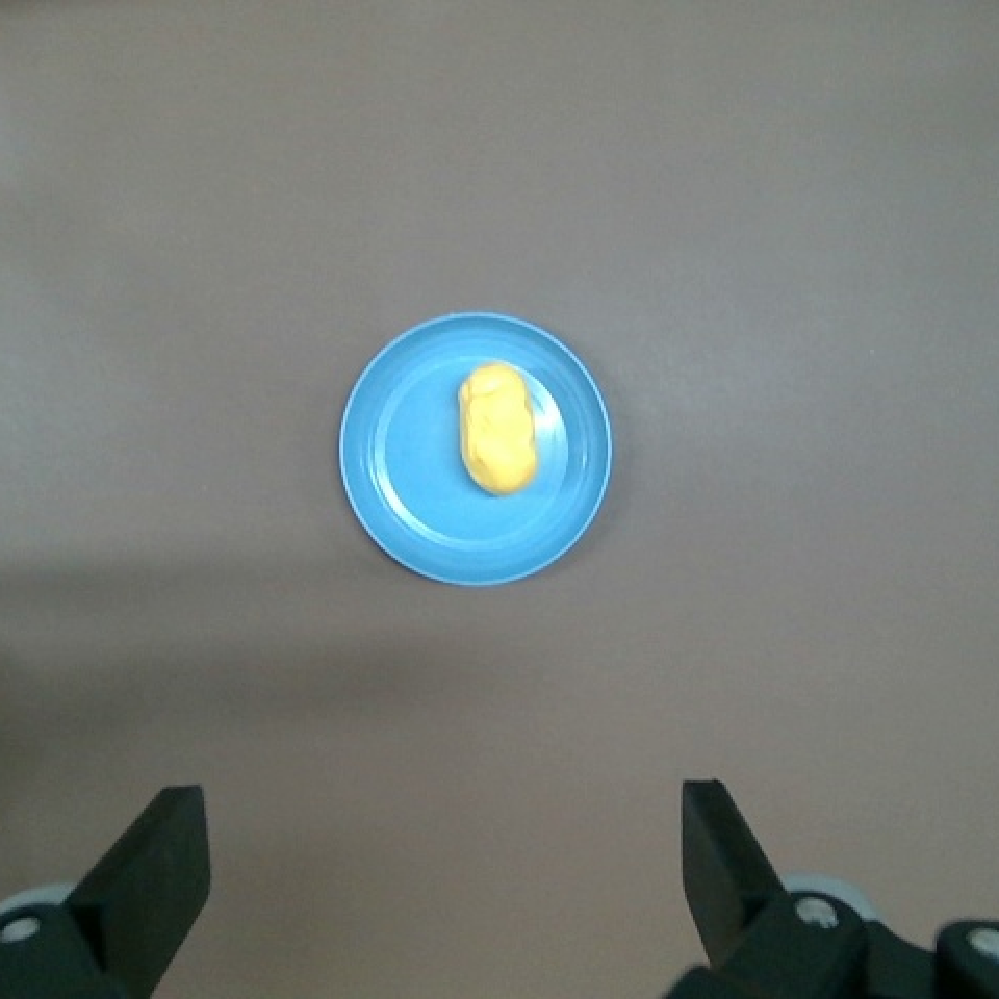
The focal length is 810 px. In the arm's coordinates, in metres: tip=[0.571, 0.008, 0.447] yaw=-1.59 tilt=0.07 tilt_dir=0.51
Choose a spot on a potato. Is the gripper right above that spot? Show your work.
Potato: at (496, 429)
Going straight down, the gripper lands at: (500, 553)
Gap right in the picture ≈ -0.001 m
Gap up in the picture ≈ 0.089 m
Picture right, in the arm's axes = (cos(yaw), sin(yaw)) = (cos(-1.59), sin(-1.59)) = (-0.019, -1.000)
Picture up, in the arm's axes = (-sin(yaw), cos(yaw)) = (1.000, -0.019)
Move = gap right × picture right + gap up × picture up = -0.001 × (-0.019, -1.000) + 0.089 × (1.000, -0.019) = (0.089, -0.001) m
Target = tip + move = (0.571, 0.008) + (0.089, -0.001) = (0.660, 0.007) m
Length of the move = √(0.089² + (-0.001)²) = 0.089 m
Lined up (within 0.02 m)? 0.089 ≥ 0.02, so no
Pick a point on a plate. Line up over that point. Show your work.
Plate: at (413, 500)
Going straight down, the gripper lands at: (500, 553)
Gap right in the picture ≈ -0.065 m
Gap up in the picture ≈ 0.039 m
Picture right, in the arm's axes = (cos(yaw), sin(yaw)) = (cos(-1.59), sin(-1.59)) = (-0.019, -1.000)
Picture up, in the arm's axes = (-sin(yaw), cos(yaw)) = (1.000, -0.019)
Move = gap right × picture right + gap up × picture up = -0.065 × (-0.019, -1.000) + 0.039 × (1.000, -0.019) = (0.040, 0.064) m
Target = tip + move = (0.571, 0.008) + (0.040, 0.064) = (0.611, 0.072) m
Length of the move = √(0.040² + 0.064²) = 0.075 m
Lined up already (within 0.02 m)? 0.075 ≥ 0.02, so no
